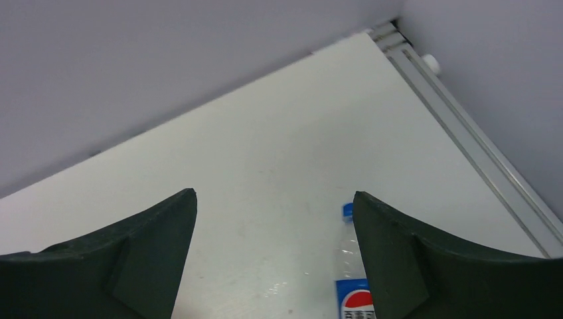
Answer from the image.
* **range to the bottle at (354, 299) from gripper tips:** 0.238 m.
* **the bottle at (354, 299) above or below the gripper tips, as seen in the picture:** Below.
